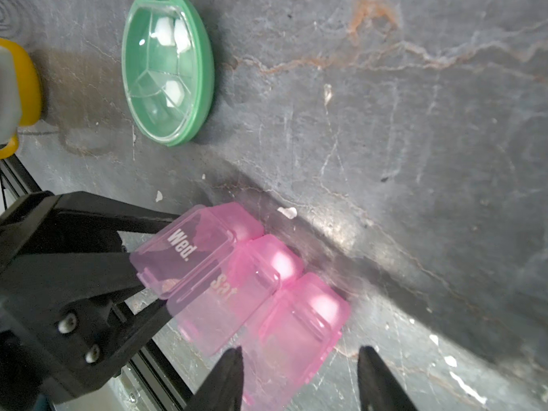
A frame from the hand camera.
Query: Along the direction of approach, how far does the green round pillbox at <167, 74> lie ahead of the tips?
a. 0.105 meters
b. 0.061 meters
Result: a. 0.105 meters
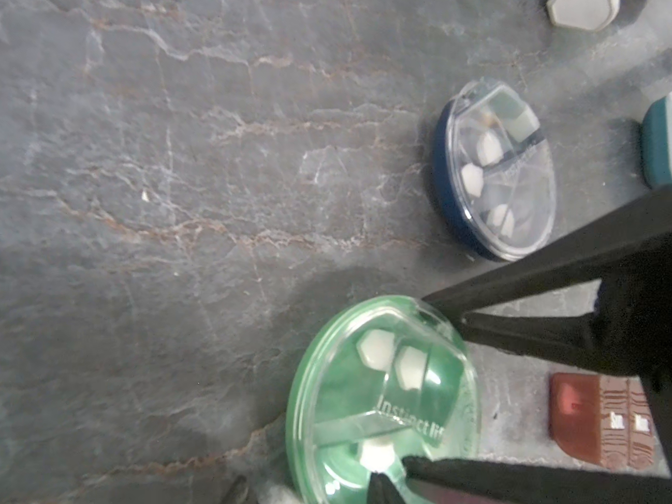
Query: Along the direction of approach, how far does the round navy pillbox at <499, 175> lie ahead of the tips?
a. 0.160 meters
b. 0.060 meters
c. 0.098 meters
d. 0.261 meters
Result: c. 0.098 meters
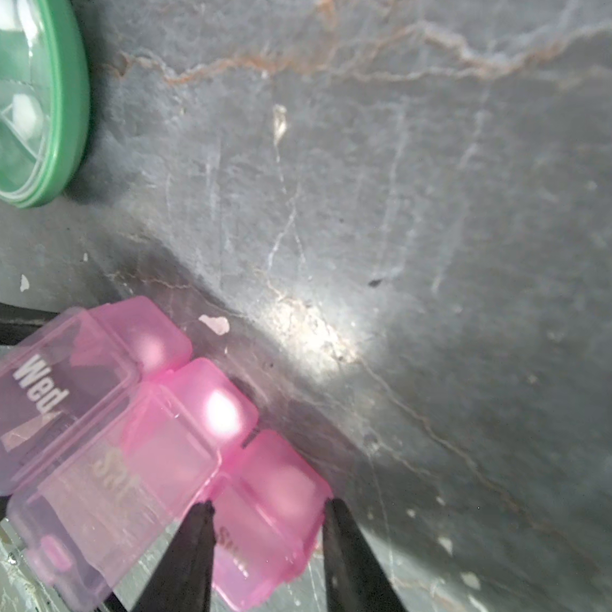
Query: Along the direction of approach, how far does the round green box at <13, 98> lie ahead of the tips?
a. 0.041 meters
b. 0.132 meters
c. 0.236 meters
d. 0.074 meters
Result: d. 0.074 meters
